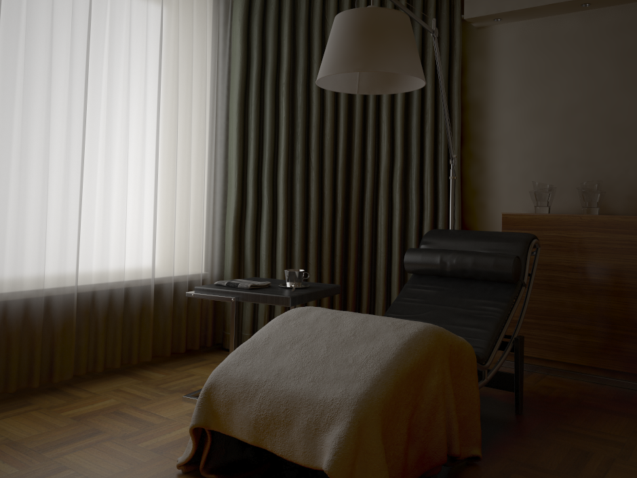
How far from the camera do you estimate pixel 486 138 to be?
4.02 m

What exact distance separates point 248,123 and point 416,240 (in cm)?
130

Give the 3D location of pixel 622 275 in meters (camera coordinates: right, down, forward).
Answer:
(1.59, 0.19, 3.17)

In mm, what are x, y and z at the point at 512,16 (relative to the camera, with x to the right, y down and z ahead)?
(1255, -1434, 3760)

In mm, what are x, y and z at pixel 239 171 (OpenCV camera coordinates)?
(-491, -418, 3688)

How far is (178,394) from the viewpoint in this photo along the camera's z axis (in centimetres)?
291

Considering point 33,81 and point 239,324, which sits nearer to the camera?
point 33,81

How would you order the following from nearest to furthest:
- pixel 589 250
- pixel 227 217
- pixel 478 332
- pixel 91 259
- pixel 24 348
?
pixel 478 332 < pixel 24 348 < pixel 91 259 < pixel 589 250 < pixel 227 217

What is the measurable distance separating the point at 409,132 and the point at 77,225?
211 cm

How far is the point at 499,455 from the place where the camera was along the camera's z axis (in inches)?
90.4

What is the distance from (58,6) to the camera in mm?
2815

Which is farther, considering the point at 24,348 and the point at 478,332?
the point at 24,348

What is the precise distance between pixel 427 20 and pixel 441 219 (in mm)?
1318

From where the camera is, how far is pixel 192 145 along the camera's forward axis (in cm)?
355

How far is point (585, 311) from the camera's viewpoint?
3285 millimetres

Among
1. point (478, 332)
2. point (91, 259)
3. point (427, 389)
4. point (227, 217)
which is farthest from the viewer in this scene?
point (227, 217)

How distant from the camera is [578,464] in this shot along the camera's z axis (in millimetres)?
2229

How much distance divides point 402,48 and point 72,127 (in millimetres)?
1665

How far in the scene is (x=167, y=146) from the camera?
340cm

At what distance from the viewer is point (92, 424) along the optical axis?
2509 mm

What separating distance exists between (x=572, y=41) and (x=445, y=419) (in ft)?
8.97

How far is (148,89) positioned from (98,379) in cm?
154

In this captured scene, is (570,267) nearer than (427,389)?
No
